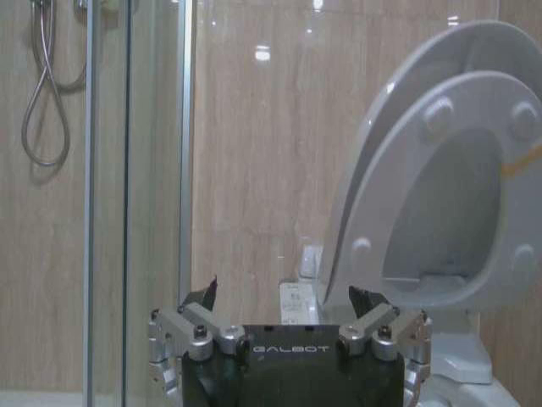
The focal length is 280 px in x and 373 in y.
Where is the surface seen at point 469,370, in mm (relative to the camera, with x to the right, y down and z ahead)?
(372, 227, 518)

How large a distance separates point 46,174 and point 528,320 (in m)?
1.508

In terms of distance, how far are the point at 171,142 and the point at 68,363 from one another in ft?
2.053

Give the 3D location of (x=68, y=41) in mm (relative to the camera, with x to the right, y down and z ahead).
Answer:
(-694, -430, 923)

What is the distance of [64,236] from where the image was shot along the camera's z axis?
34.99 inches

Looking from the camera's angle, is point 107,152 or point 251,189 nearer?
point 107,152

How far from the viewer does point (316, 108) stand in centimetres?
92.3

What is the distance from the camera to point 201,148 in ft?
2.907

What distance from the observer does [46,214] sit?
88.4cm

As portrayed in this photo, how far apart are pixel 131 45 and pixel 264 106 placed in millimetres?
473

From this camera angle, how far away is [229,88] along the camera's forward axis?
35.65 inches

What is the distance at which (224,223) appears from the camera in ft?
2.887

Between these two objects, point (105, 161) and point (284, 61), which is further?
point (284, 61)

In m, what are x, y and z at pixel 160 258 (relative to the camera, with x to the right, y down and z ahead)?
(-0.325, 0.102, 0.791)

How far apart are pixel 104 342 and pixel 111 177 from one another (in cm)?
23.2

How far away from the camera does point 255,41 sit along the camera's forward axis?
36.31 inches

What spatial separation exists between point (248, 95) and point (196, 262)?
0.441m

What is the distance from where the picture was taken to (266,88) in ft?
3.008

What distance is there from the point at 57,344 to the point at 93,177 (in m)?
0.695

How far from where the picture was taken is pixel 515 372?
830 millimetres
